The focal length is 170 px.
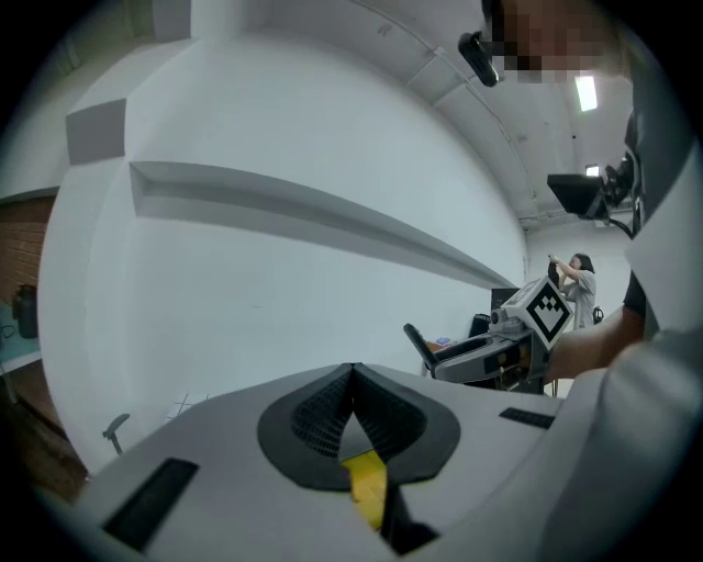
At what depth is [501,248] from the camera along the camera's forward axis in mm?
1553

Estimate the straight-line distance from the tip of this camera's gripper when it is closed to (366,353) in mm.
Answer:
755

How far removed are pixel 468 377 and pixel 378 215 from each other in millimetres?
671

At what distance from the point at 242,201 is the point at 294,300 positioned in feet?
1.49

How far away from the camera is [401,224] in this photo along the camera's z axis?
29.49 inches

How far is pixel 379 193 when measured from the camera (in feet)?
2.21

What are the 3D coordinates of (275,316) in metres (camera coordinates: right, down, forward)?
(-0.297, 0.135, 0.604)

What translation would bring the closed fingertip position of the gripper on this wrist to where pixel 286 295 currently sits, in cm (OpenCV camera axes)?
(-26.6, 0.1, 51.8)

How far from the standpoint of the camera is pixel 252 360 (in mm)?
552

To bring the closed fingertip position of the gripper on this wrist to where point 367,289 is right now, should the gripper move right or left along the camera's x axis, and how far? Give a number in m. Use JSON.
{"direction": "right", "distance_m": 0.070}

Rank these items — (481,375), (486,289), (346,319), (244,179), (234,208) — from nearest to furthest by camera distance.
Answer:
(481,375) < (244,179) < (234,208) < (346,319) < (486,289)

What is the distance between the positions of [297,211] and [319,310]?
0.43m

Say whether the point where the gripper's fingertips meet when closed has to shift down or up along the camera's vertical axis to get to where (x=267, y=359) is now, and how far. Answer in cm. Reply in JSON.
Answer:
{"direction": "down", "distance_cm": 25.4}

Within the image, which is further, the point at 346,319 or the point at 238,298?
the point at 346,319

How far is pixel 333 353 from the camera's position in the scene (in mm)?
711

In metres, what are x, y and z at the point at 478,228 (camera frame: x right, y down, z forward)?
(1.096, -0.461, 1.193)

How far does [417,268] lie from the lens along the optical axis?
987 mm

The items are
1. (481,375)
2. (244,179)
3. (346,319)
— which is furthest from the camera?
(346,319)

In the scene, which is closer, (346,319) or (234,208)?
(234,208)

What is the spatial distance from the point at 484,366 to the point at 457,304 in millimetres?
1297

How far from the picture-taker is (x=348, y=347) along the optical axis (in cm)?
74.8

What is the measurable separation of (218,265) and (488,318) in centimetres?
187.6

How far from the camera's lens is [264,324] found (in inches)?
22.98

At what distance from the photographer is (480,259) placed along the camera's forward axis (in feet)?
3.83

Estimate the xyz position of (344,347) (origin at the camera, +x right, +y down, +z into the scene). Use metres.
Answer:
(-0.033, 0.304, 0.739)

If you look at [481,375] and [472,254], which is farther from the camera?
[472,254]

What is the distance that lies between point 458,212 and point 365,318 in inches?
39.78
